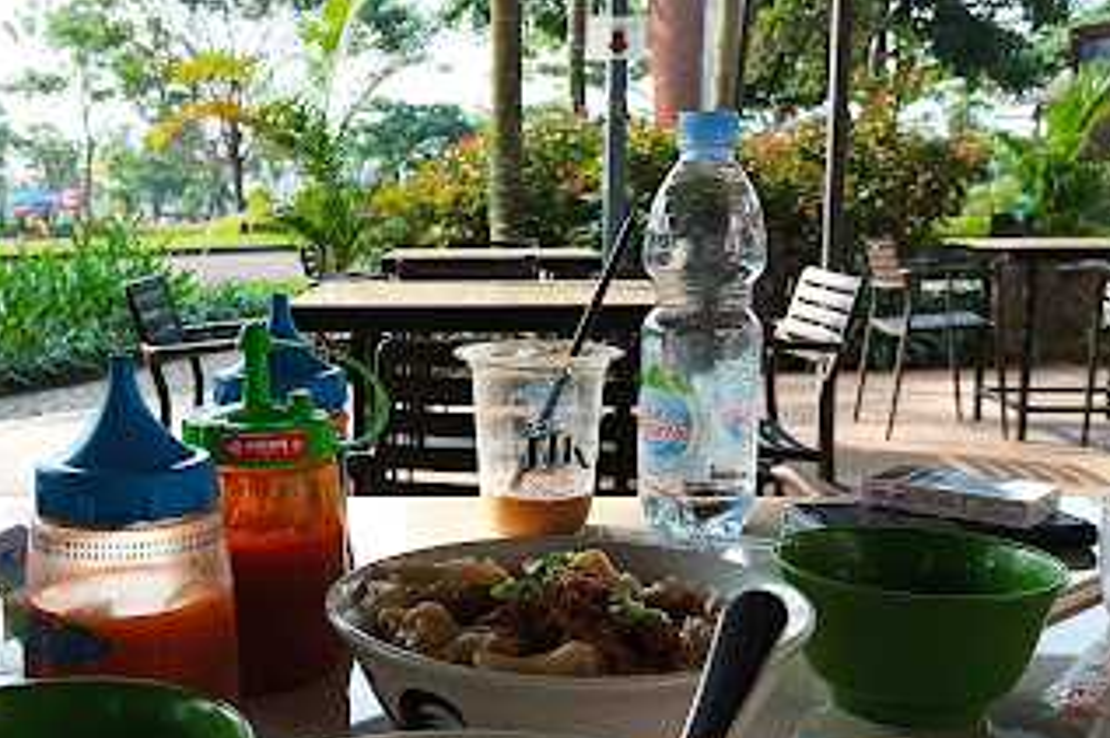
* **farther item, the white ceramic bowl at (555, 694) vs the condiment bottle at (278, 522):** condiment bottle
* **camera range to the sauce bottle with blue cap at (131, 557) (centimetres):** 66.2
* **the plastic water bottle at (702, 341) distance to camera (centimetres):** 109.9
